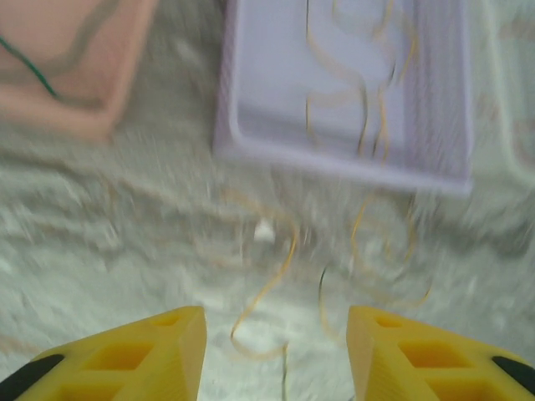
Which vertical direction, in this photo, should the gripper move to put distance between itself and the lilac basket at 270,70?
down
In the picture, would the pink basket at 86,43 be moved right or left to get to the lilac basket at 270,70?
right
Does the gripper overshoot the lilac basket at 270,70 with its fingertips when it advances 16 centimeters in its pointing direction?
no
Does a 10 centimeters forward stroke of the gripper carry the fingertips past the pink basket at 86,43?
no
